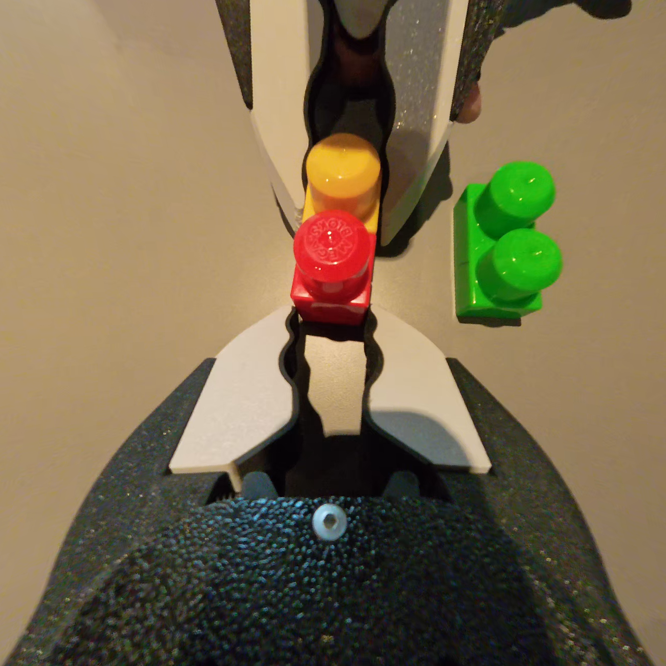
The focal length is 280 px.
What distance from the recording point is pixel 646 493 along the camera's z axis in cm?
12.6

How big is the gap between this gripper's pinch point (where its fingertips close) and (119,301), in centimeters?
11.6

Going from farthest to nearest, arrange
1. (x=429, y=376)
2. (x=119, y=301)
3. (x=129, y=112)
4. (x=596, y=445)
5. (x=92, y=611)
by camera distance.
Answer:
1. (x=129, y=112)
2. (x=119, y=301)
3. (x=596, y=445)
4. (x=429, y=376)
5. (x=92, y=611)

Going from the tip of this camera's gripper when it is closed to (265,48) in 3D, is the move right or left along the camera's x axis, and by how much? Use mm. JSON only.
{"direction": "left", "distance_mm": 24}

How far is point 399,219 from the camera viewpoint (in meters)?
0.13

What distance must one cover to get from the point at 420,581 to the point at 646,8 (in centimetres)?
33.7

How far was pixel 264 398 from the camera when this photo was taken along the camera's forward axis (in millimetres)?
79

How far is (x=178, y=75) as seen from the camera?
180 millimetres

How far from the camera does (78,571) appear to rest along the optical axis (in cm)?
4.7

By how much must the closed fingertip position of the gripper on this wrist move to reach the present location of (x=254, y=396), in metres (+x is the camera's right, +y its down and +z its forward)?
(-0.022, 0.028, -0.064)

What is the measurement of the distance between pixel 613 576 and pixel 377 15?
26.0 centimetres

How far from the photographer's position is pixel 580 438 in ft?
0.43

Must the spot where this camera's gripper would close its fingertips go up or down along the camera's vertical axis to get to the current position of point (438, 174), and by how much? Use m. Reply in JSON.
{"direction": "up", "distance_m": 0.082}

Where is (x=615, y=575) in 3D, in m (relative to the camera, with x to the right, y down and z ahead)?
(0.122, 0.104, 0.120)

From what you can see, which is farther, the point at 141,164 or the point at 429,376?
the point at 141,164

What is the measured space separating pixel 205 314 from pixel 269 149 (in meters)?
0.09

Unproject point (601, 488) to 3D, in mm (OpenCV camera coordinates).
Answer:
(122, 71, 127)

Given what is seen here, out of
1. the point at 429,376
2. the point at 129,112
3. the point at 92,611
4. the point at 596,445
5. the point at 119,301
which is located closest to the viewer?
the point at 92,611

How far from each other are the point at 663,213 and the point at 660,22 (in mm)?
136

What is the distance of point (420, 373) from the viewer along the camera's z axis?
0.292 feet

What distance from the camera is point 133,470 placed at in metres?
0.06

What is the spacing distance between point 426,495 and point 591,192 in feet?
0.63

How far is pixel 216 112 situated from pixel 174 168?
0.04 meters

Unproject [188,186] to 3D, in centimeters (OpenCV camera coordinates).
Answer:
(-8.5, -8.6, 16.4)

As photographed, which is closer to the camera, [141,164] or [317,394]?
[317,394]

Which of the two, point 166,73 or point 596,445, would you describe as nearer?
point 596,445

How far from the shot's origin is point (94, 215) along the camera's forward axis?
162 millimetres
